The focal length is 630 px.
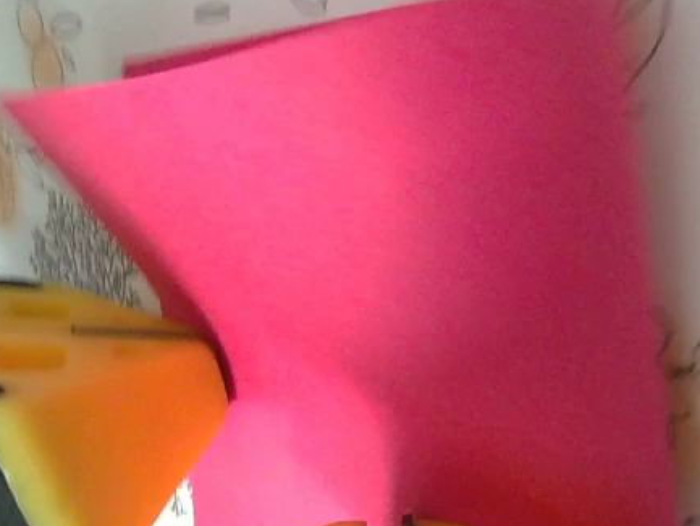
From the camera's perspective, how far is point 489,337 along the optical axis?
0.072 metres

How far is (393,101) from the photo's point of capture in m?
0.074

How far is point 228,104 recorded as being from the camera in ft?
0.299

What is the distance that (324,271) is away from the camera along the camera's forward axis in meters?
0.086

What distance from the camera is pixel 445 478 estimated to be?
0.082m

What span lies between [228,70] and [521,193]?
0.152 ft

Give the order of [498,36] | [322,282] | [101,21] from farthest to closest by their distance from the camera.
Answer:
[101,21] > [322,282] > [498,36]

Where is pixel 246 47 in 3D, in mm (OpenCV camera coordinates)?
(-14, -30, 92)

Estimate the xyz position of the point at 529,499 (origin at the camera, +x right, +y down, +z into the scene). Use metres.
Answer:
(0.022, 0.029, 0.074)

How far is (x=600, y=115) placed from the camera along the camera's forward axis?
0.060m

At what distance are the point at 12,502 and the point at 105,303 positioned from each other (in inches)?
1.75

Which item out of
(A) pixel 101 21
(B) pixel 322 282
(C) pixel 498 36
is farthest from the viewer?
(A) pixel 101 21

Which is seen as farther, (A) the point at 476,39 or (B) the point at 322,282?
(B) the point at 322,282

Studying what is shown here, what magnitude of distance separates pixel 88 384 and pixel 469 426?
0.051 metres

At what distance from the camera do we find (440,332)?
77 mm

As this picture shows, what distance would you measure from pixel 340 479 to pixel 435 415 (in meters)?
0.025

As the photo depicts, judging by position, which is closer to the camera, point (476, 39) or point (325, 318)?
point (476, 39)

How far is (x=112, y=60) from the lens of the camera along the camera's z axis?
0.374ft

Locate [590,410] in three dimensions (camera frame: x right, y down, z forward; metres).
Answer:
(0.026, 0.016, 0.066)

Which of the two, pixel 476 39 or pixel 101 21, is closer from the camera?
pixel 476 39

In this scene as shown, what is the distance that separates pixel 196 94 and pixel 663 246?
67 mm

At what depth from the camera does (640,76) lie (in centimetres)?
5.9
